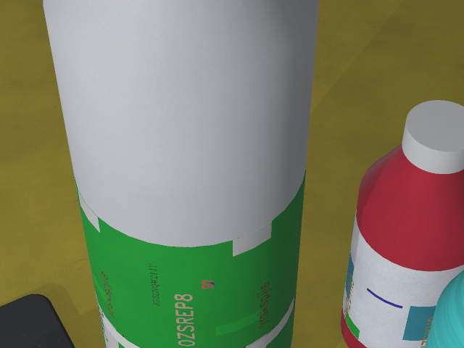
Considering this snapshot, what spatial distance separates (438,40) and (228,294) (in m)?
0.354

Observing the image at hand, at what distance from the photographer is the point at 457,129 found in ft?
1.261

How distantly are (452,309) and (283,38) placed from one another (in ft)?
0.362

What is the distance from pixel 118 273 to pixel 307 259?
0.610 feet

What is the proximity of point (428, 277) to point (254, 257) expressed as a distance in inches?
4.01

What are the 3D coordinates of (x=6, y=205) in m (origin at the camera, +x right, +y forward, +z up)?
(-0.130, 0.549, -0.018)

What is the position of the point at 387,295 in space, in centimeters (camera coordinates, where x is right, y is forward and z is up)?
(7.0, 42.9, -5.5)

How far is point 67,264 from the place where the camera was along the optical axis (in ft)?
1.705

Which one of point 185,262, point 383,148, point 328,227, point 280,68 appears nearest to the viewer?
point 280,68

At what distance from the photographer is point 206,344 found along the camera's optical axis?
377 millimetres

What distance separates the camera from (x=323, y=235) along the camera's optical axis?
0.533 meters

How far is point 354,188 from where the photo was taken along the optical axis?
55.7 centimetres

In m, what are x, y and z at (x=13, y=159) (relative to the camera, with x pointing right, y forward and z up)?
(-0.132, 0.574, 0.009)

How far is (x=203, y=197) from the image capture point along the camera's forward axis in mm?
313

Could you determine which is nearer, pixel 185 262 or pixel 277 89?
pixel 277 89

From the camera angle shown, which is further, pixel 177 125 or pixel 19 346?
pixel 19 346

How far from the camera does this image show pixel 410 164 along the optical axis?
0.393m

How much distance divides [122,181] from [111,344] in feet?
0.400

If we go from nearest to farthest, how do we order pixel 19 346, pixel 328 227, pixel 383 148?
1. pixel 19 346
2. pixel 328 227
3. pixel 383 148

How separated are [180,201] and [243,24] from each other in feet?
0.226

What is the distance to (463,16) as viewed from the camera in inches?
26.28

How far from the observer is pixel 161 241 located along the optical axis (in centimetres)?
33.0

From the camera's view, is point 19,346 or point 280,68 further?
point 19,346
